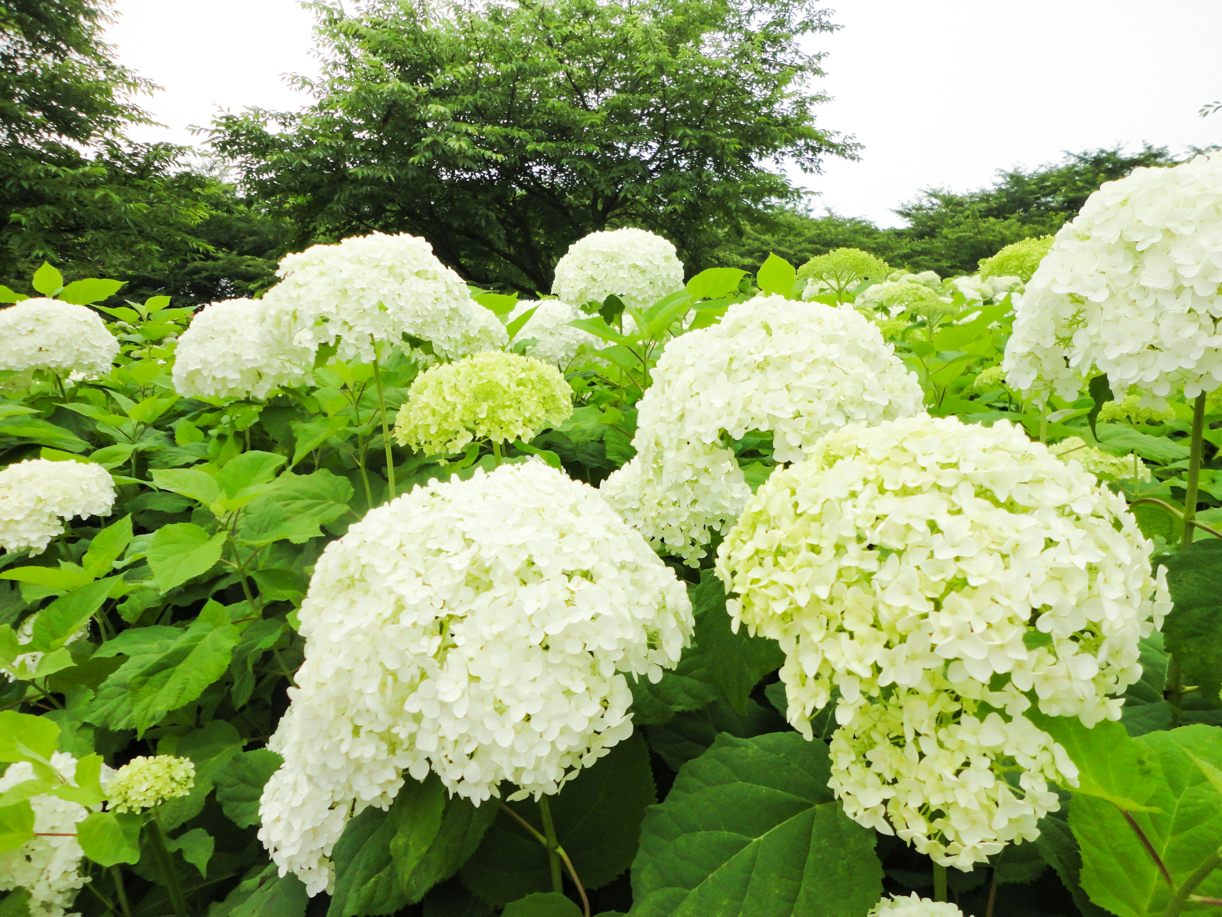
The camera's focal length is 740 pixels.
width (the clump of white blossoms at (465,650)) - 16.1cm
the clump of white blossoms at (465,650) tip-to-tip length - 22.6cm
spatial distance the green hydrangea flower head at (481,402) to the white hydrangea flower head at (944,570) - 36.8cm
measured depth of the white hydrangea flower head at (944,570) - 29.0cm
